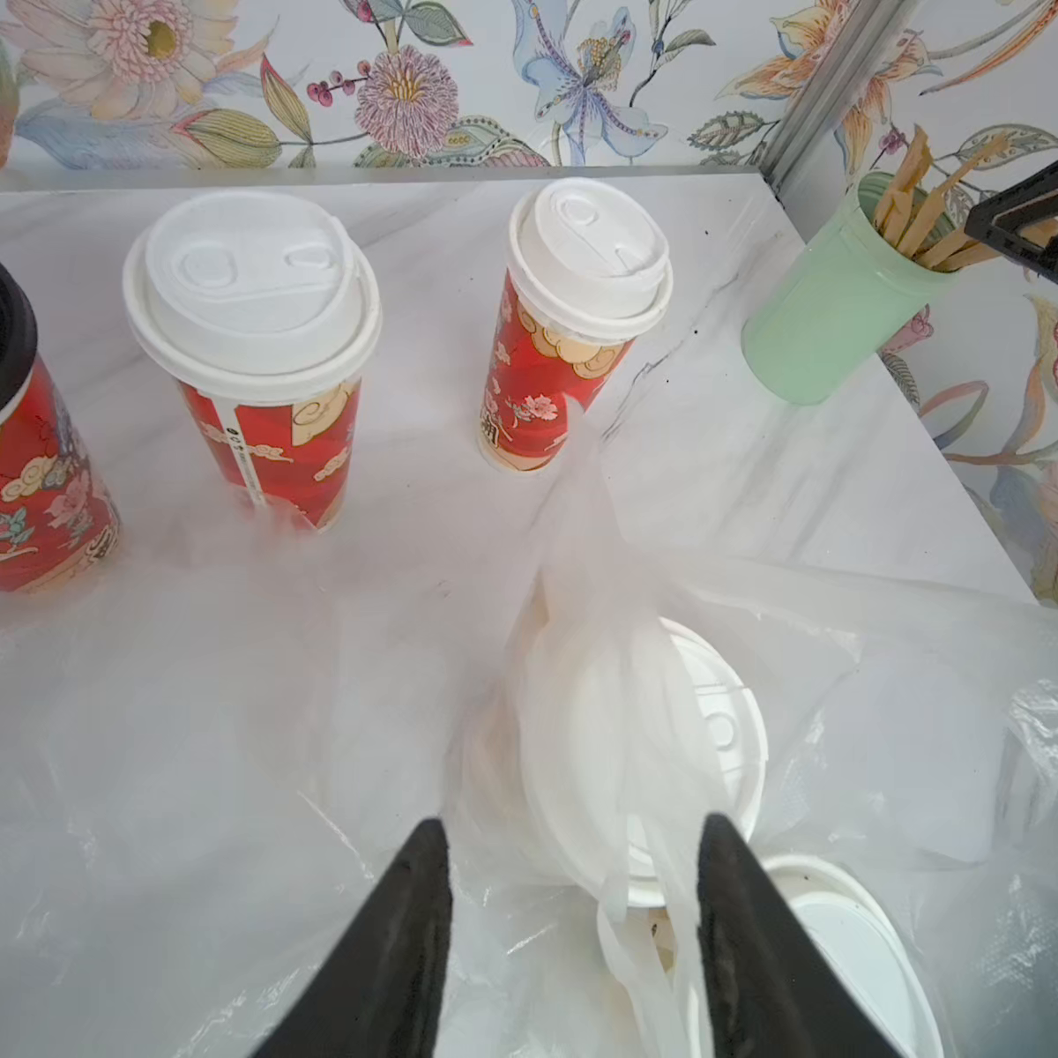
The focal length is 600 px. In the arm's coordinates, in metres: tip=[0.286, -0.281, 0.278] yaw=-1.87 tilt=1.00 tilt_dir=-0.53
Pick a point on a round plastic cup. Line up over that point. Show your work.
Round plastic cup: at (588, 284)
Where the gripper would land: (411, 854)
Error right in the picture ≈ 0.034 m
Error up in the picture ≈ 0.219 m
Picture right, in the arm's axes = (cos(yaw), sin(yaw)) = (cos(-1.87), sin(-1.87)) = (-0.295, -0.956)
Picture up, in the arm's axes = (-sin(yaw), cos(yaw)) = (0.956, -0.295)
Move = error right × picture right + error up × picture up = 0.034 × (-0.295, -0.956) + 0.219 × (0.956, -0.295) = (0.199, -0.097) m
Goal = tip + move = (0.286, -0.281) + (0.199, -0.097) = (0.485, -0.378) m
Distance to move = √(0.199² + (-0.097)²) = 0.221 m
Lined up to begin with (within 0.02 m)? 0.221 ≥ 0.02, so no
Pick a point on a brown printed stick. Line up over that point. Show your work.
Brown printed stick: at (923, 222)
Where the gripper would land: (411, 854)
Error right in the picture ≈ 0.269 m
Error up in the picture ≈ 0.347 m
Picture right, in the arm's axes = (cos(yaw), sin(yaw)) = (cos(-1.87), sin(-1.87)) = (-0.295, -0.956)
Picture up, in the arm's axes = (-sin(yaw), cos(yaw)) = (0.956, -0.295)
Move = error right × picture right + error up × picture up = 0.269 × (-0.295, -0.956) + 0.347 × (0.956, -0.295) = (0.252, -0.360) m
Goal = tip + move = (0.286, -0.281) + (0.252, -0.360) = (0.538, -0.641) m
Distance to move = √(0.252² + (-0.360)²) = 0.439 m
Lined up to begin with (within 0.02 m)? 0.439 ≥ 0.02, so no
